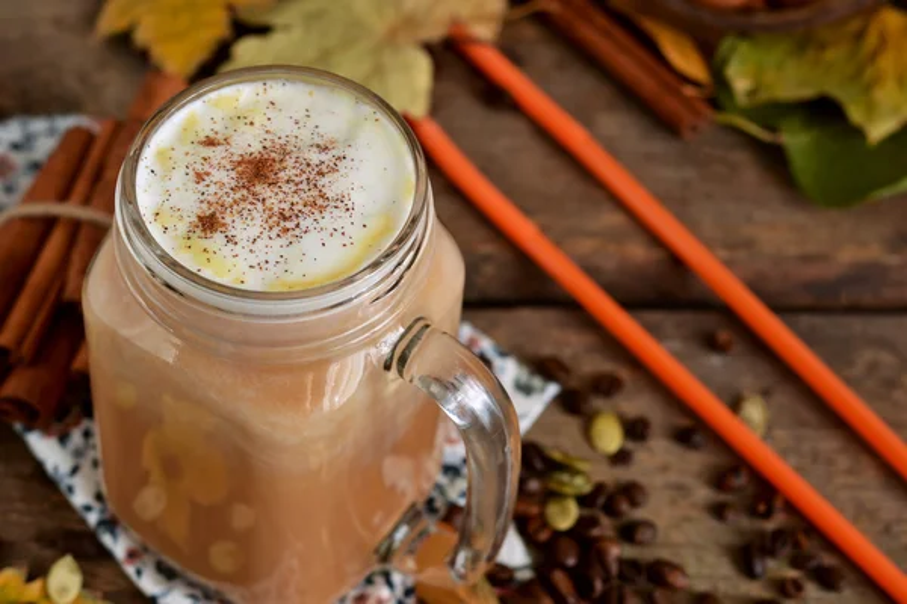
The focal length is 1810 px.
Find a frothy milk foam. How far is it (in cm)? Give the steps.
Pixel: (275, 186)
Edge pixels: (136, 186), (414, 180)
Size in the image = √((414 − 136)² + (186 − 180)²) = 278 px
Actual size ≈ 6.3 cm
Distance = focal length × actual size / size in the image = 1810 × 6.3 / 278 = 41.0 cm
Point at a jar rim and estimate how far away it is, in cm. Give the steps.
Pixel: (265, 298)
Edge pixels: (117, 213), (428, 204)
Size in the image = √((428 − 117)² + (213 − 204)²) = 311 px
Actual size ≈ 6.7 cm
Distance = focal length × actual size / size in the image = 1810 × 6.7 / 311 = 39.0 cm
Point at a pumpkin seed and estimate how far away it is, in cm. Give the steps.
Pixel: (567, 459)
Edge pixels: (541, 449), (590, 467)
Size in the image = √((590 − 541)² + (467 − 449)²) = 52 px
Actual size ≈ 1.5 cm
Distance = focal length × actual size / size in the image = 1810 × 1.5 / 52 = 52.2 cm
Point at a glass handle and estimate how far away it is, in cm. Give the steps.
Pixel: (476, 434)
Edge pixels: (422, 319), (492, 560)
Size in the image = √((492 − 422)² + (560 − 319)²) = 251 px
Actual size ≈ 5.7 cm
Distance = focal length × actual size / size in the image = 1810 × 5.7 / 251 = 41.1 cm
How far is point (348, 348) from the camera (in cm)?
40.3
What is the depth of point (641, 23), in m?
0.602
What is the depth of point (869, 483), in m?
0.521
